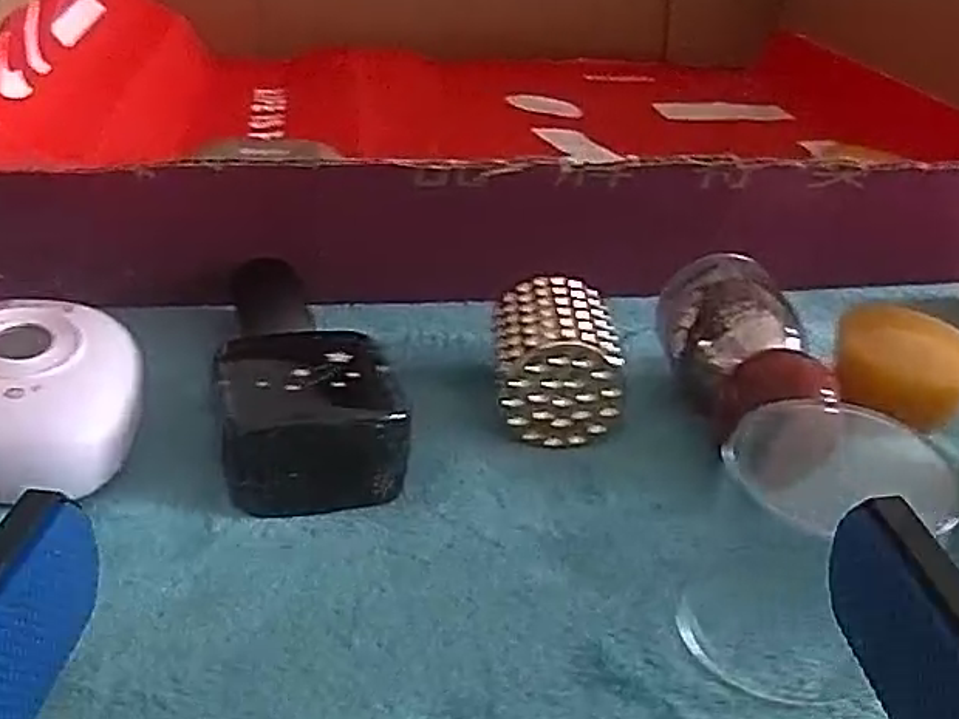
Quick check: width of the studded gold cylinder? Measure in mm. Digits only. 25
Give me the longest visible dimension of the studded gold cylinder. Measure in mm. Digits only. 36
I'd like to know which is nearer the camera: the studded gold cylinder or the cardboard box @ x=409, y=44. studded gold cylinder
